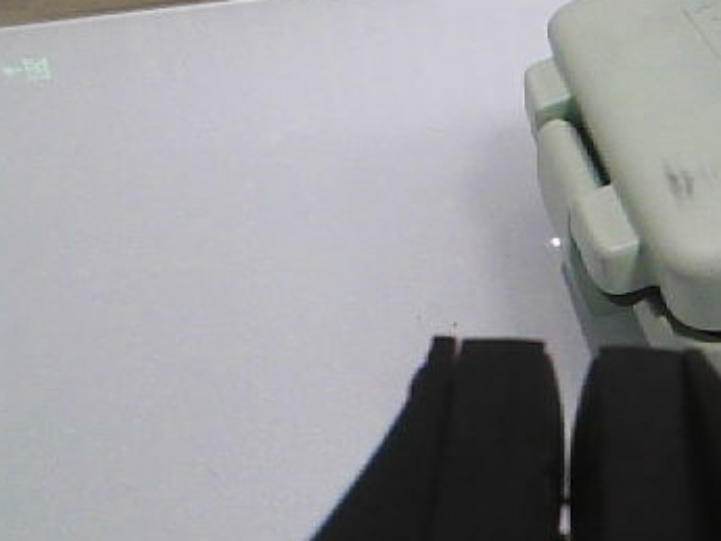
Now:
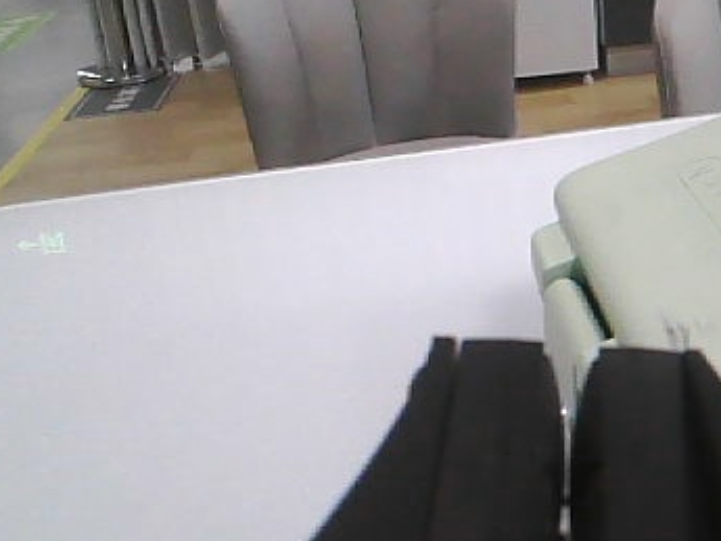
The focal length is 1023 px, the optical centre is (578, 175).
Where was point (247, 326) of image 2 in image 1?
[226, 164]
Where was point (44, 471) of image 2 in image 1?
[19, 311]
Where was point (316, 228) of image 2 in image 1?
[296, 61]
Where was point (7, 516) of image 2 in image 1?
out of view
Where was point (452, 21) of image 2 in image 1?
out of view
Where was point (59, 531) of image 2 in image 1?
[36, 374]
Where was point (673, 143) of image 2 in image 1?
out of view
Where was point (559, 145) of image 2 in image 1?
out of view
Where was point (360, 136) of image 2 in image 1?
out of view
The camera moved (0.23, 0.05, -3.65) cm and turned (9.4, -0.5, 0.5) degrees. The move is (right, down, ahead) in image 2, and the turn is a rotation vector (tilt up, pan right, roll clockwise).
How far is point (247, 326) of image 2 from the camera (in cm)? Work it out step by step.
In image 1: (226, 164)
Lens distortion: small
Without the rotation = (226, 164) rotated by (-9.4, 0.5, -0.5) degrees = (232, 336)
Disparity in x = 232 − 247 = -15 px
Pixels from centre = 232 − 578 = -346 px
Depth = (focal length × move right − pixels from centre × move ahead) ÷ disparity = (1023 × 0.23 − (-346) × (-3.65)) ÷ (-15) = (235.29 − 1262.9) ÷ (-15) = -1027.61 ÷ (-15) = 68.5 cm
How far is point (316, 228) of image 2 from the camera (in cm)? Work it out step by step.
In image 1: (296, 61)
Lens distortion: small
Without the rotation = (296, 61) rotated by (-9.4, 0.5, -0.5) degrees = (307, 232)
Disparity in x = 307 − 316 = -9 px, too small to triangulate
Depth by eye ≈ 81.0 cm
